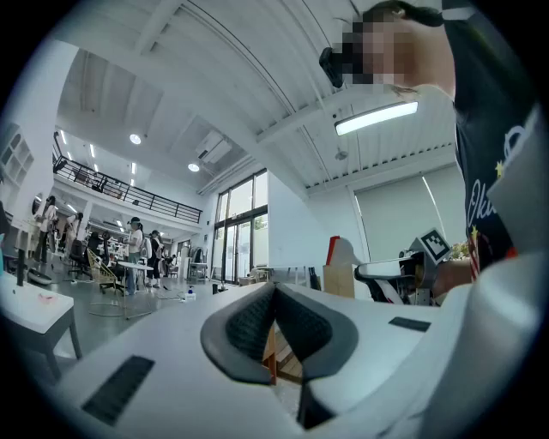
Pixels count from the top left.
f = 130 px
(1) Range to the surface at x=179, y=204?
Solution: 564 cm
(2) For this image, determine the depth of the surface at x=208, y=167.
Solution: 566 cm
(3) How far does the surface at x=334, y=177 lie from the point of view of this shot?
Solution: 274 cm
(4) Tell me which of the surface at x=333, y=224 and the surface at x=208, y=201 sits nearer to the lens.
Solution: the surface at x=333, y=224
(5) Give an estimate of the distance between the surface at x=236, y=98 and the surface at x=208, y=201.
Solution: 615 cm
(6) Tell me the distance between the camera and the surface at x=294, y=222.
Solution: 325 cm
